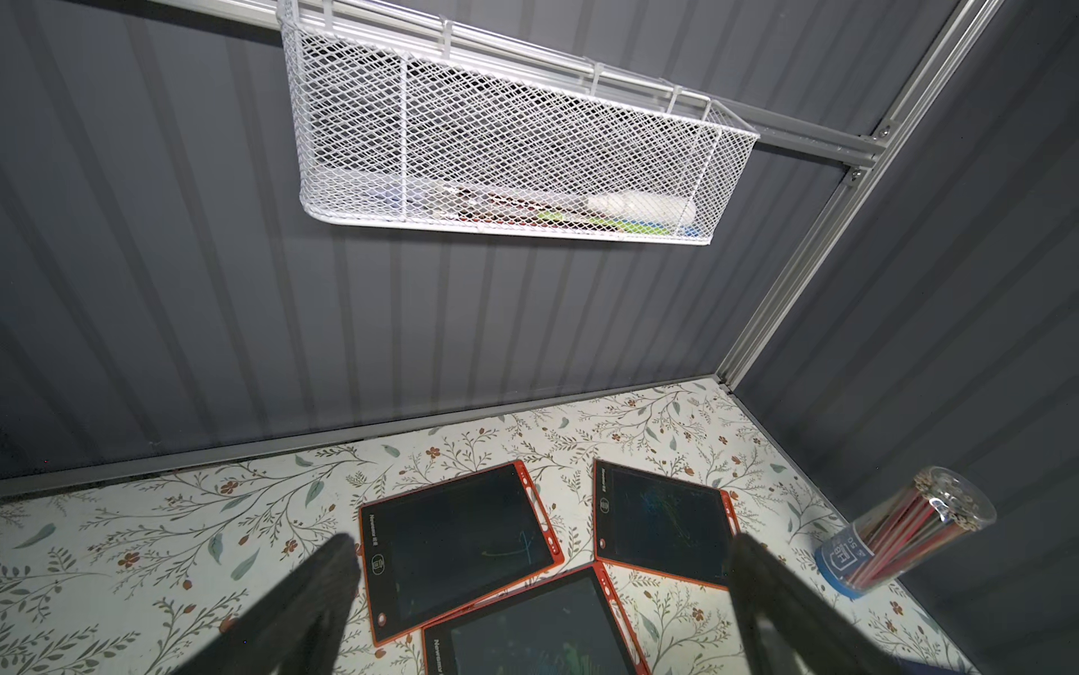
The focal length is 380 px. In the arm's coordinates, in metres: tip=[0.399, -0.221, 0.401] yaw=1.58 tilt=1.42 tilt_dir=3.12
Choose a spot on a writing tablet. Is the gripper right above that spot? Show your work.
Writing tablet: pixel (556, 626)
Spot straight below the gripper: below the image
Gap right in the image ~ 0.097 m
Gap up in the image ~ 0.114 m
Image right, in the arm's axes = (cos(yaw), sin(yaw)) = (cos(1.58), sin(1.58)) = (-0.009, 1.000)
Image up, in the arm's axes = (-sin(yaw), cos(yaw)) = (-1.000, -0.009)
Move = gap right * image right + gap up * image up = 0.097 * (-0.009, 1.000) + 0.114 * (-1.000, -0.009) = (-0.115, 0.096) m
Target = tip + move = (0.399, -0.221) + (-0.115, 0.096) = (0.284, -0.125) m
Distance to move = sqrt((-0.115)**2 + 0.096**2) = 0.150 m
Lined up (within 0.02 m)? 0.150 >= 0.02, so no
